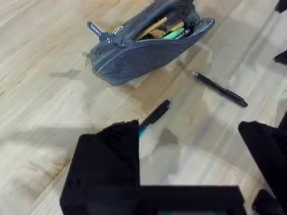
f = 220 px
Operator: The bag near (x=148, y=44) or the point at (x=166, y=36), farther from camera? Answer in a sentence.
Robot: The farther one is the point at (x=166, y=36).
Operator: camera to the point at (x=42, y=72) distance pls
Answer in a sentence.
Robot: I'd say 13.9 inches.
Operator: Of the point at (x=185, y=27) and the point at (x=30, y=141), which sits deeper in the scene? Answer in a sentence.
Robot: It would be the point at (x=185, y=27).
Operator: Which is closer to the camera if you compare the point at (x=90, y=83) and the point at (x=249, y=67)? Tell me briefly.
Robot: The point at (x=90, y=83), by the look of it.
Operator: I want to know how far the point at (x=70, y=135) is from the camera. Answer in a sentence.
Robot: I'd estimate 13.6 inches.
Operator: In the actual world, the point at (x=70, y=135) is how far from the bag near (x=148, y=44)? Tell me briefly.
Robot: ~7.4 inches
